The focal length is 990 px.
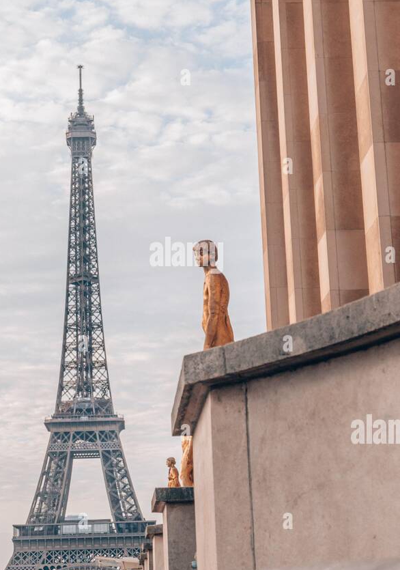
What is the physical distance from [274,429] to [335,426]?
25.7 inches

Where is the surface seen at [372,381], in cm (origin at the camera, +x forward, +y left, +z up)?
(674, -117, -65)

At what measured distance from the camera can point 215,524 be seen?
7763 millimetres

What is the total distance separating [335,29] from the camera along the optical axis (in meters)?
16.2

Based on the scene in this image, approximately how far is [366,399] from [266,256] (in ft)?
51.7

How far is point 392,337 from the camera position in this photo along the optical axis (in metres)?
6.59

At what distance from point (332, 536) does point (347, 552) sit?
183 mm

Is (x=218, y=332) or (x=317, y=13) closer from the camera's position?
(x=218, y=332)

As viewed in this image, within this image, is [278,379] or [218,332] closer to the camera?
[278,379]

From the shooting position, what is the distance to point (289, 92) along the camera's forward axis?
19363 millimetres

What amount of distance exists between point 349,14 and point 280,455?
10.8m

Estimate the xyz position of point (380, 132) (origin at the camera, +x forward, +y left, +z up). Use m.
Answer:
(13.56, -2.46, 2.08)

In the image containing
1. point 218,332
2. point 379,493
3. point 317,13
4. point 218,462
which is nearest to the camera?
point 379,493

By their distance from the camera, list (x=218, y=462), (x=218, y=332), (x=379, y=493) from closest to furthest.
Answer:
(x=379, y=493), (x=218, y=462), (x=218, y=332)

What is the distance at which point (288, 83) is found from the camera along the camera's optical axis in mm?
19363

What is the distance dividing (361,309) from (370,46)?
795 cm

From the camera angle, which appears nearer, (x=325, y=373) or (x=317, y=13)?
(x=325, y=373)

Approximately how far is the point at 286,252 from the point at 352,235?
15.1 feet

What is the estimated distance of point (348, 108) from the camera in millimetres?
16276

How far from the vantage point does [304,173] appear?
19.2 metres

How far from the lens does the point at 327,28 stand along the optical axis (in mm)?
16227

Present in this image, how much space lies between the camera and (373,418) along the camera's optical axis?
21.9 feet

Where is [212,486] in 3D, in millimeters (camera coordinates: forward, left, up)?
(7807, -99, -1588)
